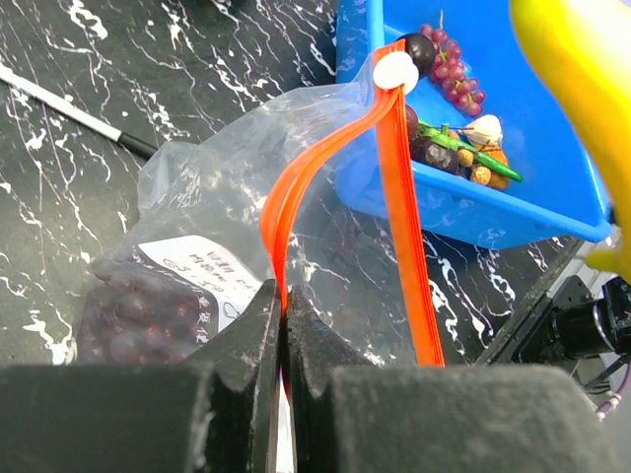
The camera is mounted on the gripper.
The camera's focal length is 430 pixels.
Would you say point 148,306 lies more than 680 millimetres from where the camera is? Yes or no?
No.
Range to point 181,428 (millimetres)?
Around 38 millimetres.
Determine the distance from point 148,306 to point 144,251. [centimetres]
Around 4.7 centimetres.
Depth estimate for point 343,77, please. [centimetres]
Around 51.7 centimetres.
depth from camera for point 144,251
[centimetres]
Around 34.3 centimetres.
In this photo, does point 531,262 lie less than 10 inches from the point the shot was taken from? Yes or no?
No.
